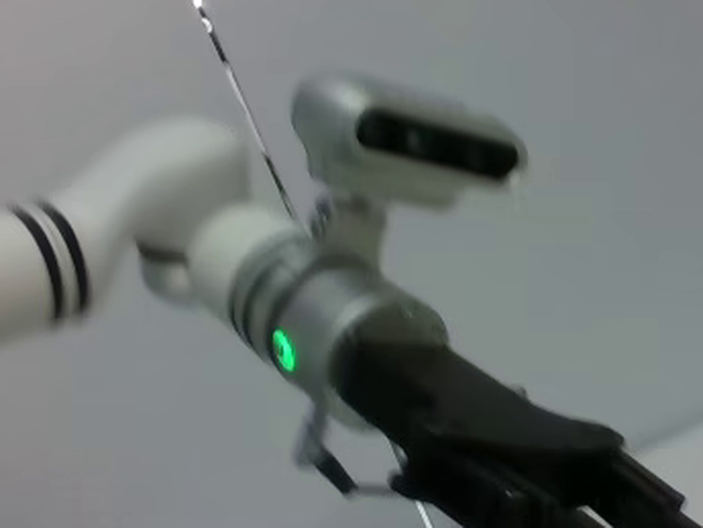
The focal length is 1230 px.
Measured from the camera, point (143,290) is 88 cm away.
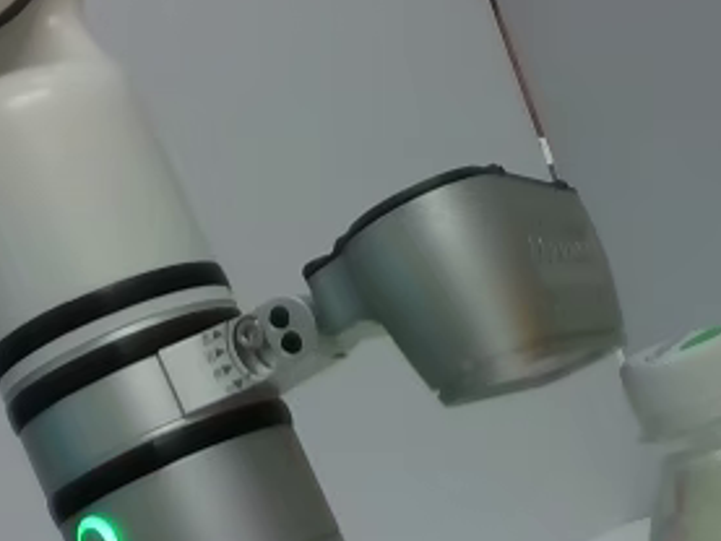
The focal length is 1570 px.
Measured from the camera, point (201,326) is 36 cm away.
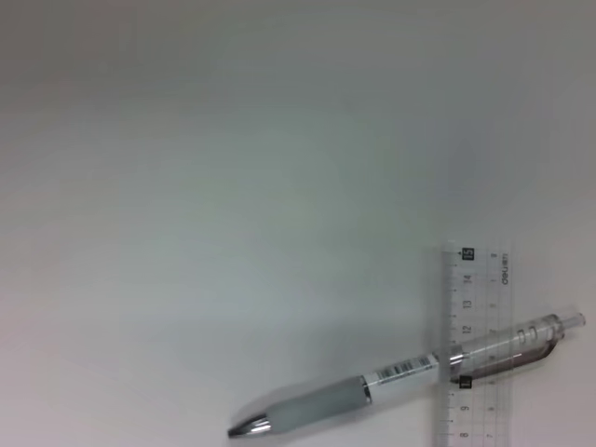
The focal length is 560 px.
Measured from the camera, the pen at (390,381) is 23 cm away.
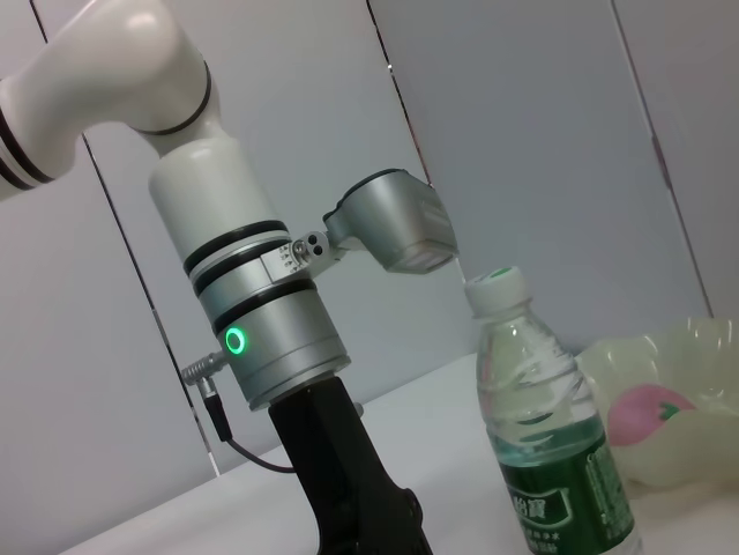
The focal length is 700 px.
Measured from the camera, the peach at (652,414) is 47 cm away.
